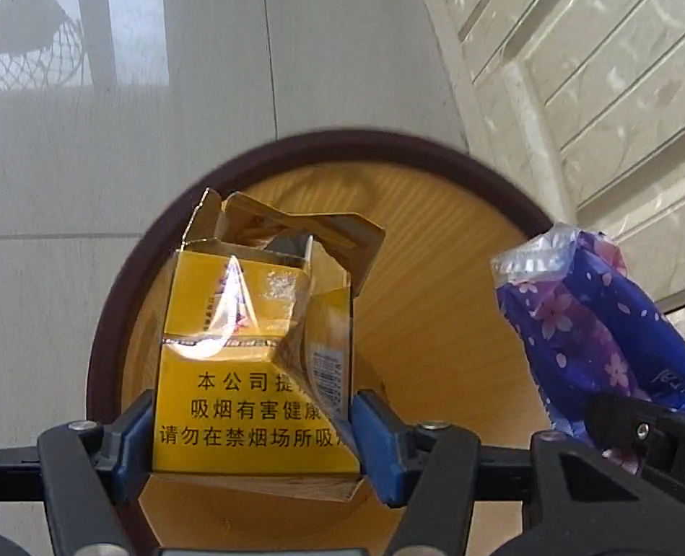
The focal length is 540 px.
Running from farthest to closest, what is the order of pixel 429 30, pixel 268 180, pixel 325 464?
pixel 429 30 > pixel 268 180 > pixel 325 464

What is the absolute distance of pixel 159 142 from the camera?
501 millimetres

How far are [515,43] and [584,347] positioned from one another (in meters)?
0.377

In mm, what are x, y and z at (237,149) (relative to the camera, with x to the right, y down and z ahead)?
(-104, -129, 522)

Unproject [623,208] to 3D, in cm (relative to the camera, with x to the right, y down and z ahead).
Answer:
(20.7, -4.9, 35.3)

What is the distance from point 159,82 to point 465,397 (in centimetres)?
43.3

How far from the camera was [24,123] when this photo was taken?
1.527ft

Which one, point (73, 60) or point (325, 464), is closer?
point (325, 464)

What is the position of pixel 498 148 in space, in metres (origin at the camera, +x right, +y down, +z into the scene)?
(0.157, -0.126, 0.508)

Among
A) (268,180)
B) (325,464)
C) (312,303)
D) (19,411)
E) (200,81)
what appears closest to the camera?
(325,464)

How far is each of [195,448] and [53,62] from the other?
546 mm

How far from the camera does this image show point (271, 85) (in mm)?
559

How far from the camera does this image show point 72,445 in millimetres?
88

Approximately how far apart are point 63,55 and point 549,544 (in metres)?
0.620

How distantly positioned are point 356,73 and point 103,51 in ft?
0.955

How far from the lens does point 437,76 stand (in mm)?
632

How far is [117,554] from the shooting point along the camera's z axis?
5.9 cm

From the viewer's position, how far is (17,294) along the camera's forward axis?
1.361 ft

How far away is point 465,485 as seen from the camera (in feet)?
0.273

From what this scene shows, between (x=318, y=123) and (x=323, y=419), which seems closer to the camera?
(x=323, y=419)

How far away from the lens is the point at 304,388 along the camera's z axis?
0.129 meters

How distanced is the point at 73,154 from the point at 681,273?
52.5 cm

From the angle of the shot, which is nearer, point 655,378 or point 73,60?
point 655,378
